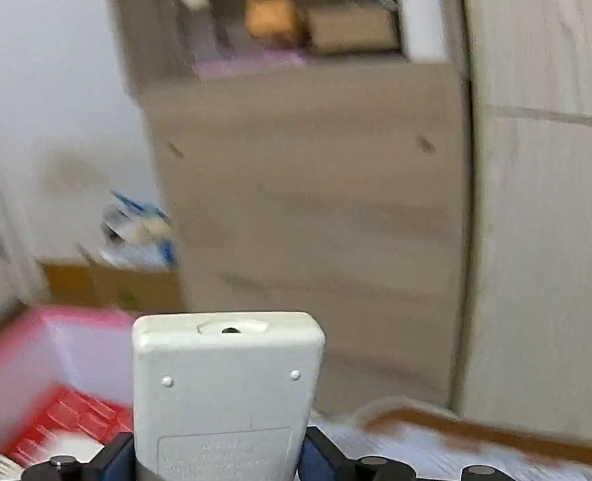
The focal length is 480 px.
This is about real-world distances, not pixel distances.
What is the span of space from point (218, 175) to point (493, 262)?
389 millimetres

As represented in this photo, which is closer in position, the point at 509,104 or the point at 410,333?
the point at 509,104

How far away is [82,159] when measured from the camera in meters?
1.250

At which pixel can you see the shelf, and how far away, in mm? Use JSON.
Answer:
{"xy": [277, 78], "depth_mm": 603}

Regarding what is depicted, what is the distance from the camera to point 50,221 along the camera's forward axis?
4.557 ft

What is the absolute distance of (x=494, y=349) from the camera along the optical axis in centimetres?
60.5

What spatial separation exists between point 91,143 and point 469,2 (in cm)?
104.7

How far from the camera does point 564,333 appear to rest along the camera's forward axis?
557mm

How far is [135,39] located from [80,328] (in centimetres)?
49.7

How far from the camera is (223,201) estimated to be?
2.323 ft

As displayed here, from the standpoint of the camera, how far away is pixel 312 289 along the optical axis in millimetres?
710

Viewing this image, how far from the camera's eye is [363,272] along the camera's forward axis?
0.665 meters

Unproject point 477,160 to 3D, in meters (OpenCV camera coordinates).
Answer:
(0.212, -0.098, 0.540)

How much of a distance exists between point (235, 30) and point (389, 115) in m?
0.415

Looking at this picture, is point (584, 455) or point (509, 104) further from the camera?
point (584, 455)

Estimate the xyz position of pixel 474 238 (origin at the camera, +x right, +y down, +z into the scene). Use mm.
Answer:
(222, -9, 583)

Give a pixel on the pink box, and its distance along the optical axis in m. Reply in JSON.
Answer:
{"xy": [64, 335], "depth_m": 0.410}

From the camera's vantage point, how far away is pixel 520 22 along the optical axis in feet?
1.465

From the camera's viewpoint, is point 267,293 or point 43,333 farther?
point 267,293
